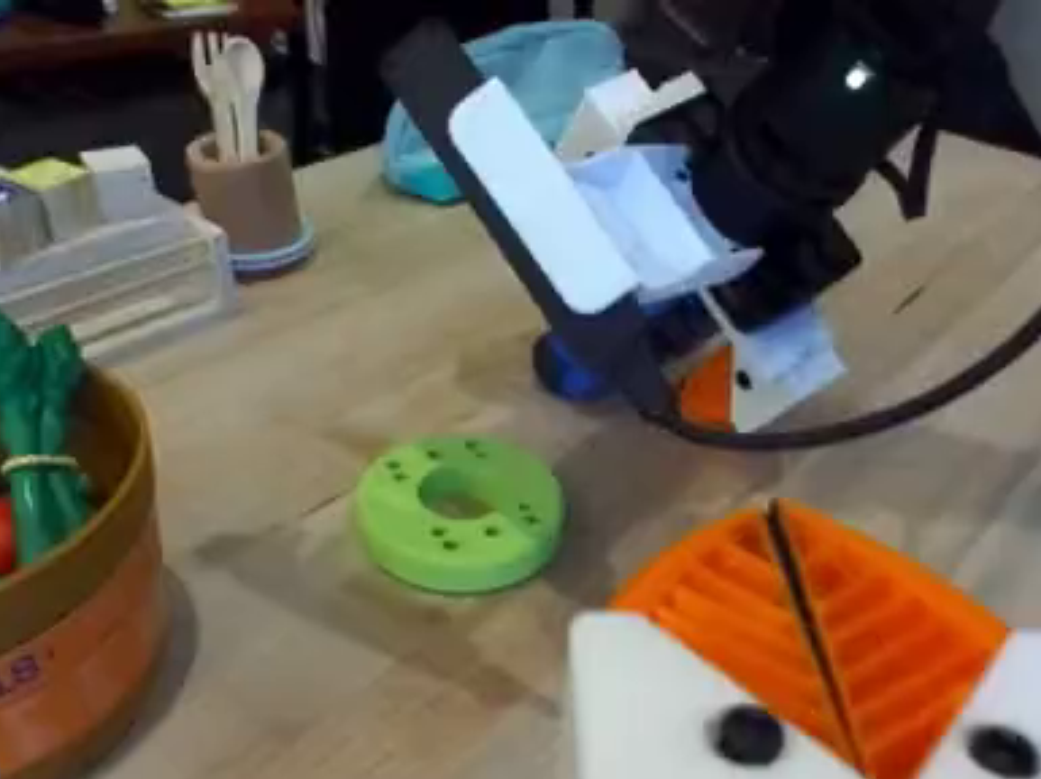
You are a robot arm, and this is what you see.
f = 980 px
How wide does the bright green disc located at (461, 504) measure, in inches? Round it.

3 inches

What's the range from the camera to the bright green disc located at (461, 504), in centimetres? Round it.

43 centimetres

